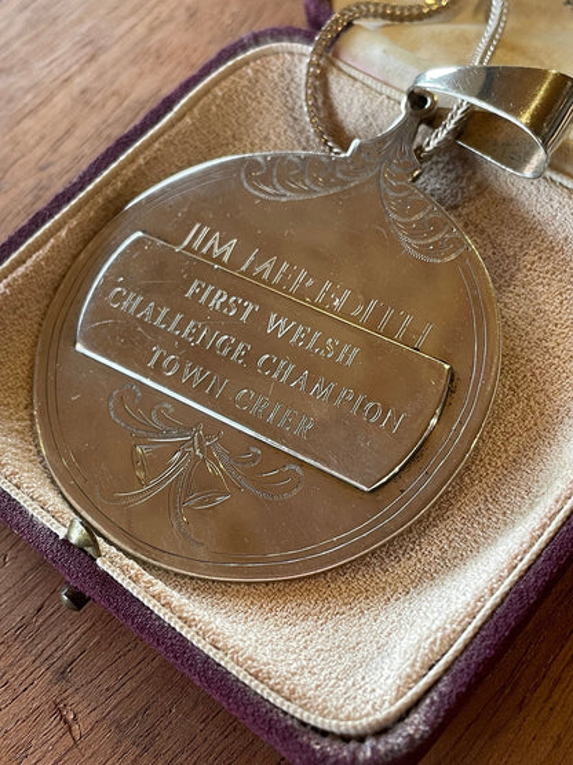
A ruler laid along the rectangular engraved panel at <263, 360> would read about thirty-seven millimetres.
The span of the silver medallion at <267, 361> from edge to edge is forty-eight millimetres.
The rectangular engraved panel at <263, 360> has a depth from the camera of one hundred forty-four millimetres.
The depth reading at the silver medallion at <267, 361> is one hundred forty-four millimetres.
